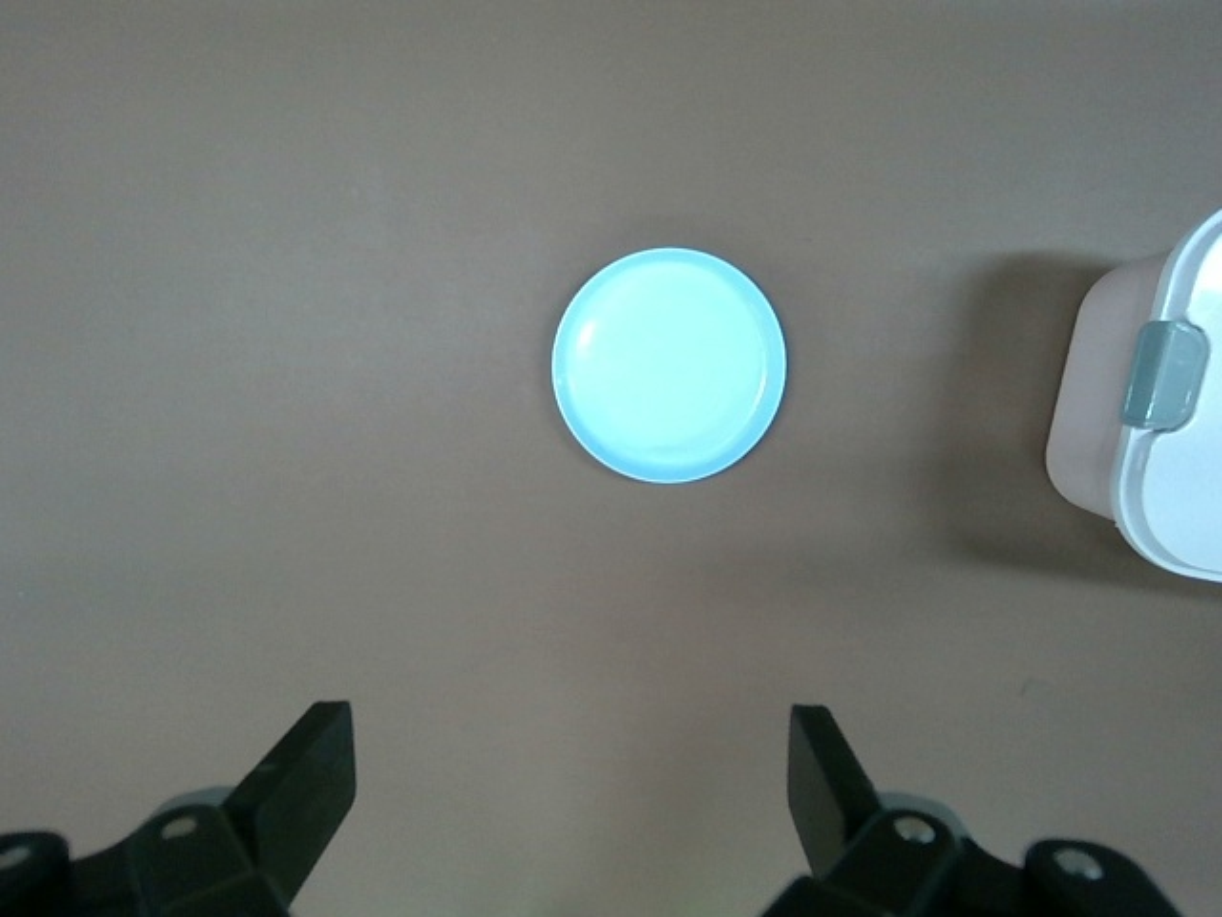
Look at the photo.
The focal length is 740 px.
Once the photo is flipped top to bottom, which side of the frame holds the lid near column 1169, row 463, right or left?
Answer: right
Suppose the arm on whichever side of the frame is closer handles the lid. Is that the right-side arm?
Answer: yes
